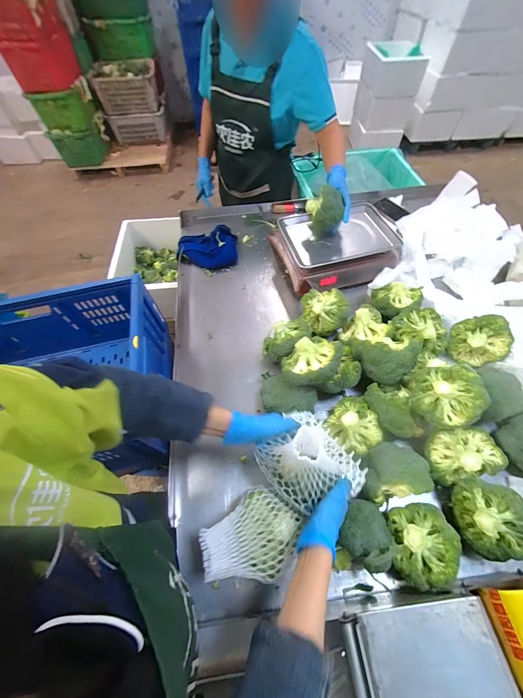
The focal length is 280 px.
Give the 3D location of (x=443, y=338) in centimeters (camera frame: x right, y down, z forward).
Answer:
(46.4, -2.7, 70.4)

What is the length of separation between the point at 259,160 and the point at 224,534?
1.233 m

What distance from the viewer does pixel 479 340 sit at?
652 mm

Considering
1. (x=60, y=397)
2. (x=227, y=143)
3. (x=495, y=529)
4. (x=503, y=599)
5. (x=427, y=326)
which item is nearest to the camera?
(x=60, y=397)

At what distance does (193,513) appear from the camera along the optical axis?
0.580 metres

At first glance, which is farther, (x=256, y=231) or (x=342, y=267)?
(x=256, y=231)

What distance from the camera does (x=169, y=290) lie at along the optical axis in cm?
136.3

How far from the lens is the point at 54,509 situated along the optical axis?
0.230m

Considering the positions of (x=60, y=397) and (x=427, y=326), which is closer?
(x=60, y=397)

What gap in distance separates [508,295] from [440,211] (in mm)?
435

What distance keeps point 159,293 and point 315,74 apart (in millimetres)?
1018

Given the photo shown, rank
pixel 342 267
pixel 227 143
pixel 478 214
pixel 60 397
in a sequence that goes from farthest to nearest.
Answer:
1. pixel 227 143
2. pixel 478 214
3. pixel 342 267
4. pixel 60 397

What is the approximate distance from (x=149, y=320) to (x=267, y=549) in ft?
1.832

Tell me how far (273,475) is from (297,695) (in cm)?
25.4

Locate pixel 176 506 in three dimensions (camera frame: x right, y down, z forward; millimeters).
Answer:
(-178, 328, 575)

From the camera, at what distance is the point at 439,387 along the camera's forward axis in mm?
535

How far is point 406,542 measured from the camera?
461mm

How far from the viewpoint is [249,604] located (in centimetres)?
48.6

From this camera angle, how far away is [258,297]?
886 mm

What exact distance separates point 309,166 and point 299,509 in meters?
1.441

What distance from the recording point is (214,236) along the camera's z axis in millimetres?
969

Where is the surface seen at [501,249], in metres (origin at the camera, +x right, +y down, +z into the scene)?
(0.752, -0.310, 0.864)

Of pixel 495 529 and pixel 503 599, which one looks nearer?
pixel 503 599
